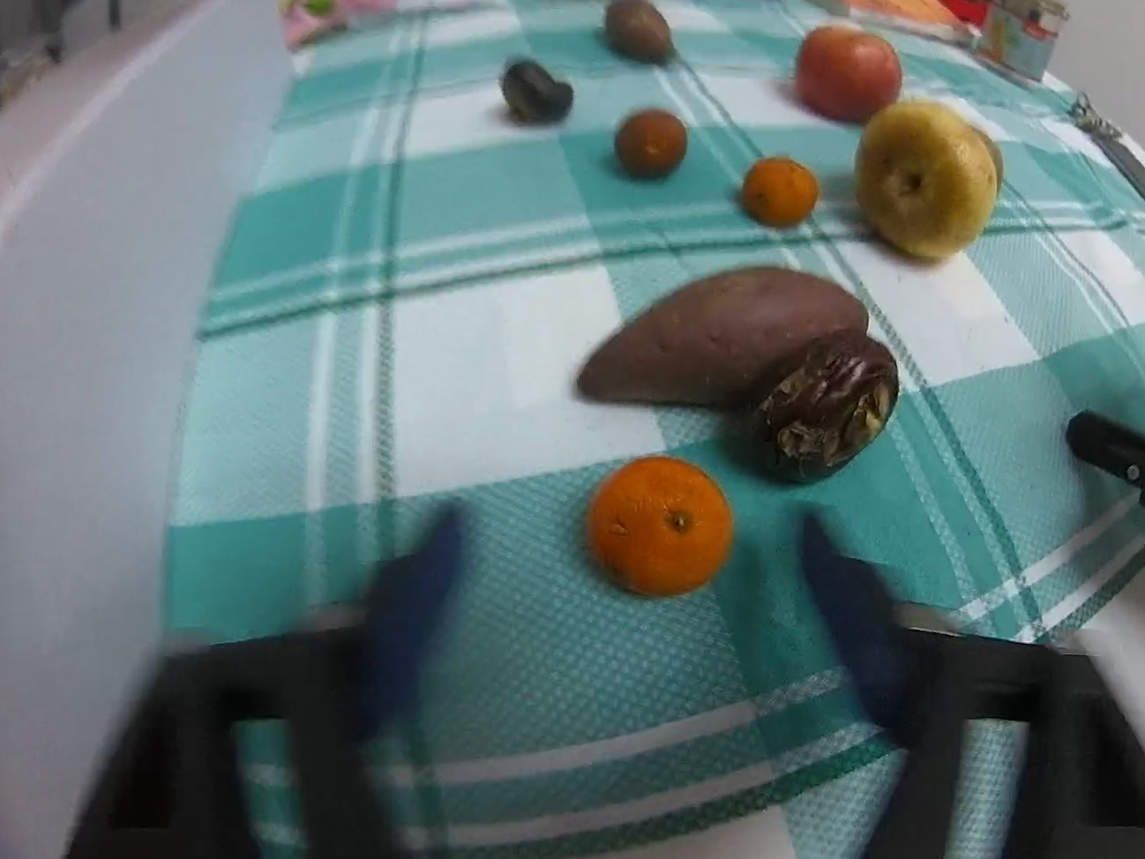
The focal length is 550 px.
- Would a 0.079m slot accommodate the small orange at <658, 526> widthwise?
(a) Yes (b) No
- a
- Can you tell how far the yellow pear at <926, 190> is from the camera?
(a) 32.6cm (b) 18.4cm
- b
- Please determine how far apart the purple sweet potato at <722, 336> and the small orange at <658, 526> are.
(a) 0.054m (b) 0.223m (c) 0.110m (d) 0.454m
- a
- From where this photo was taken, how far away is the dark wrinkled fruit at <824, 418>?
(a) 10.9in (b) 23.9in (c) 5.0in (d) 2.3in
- c
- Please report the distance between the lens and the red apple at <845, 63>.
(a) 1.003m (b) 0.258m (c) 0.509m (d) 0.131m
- b
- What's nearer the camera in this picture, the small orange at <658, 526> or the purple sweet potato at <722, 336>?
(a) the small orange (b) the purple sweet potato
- a
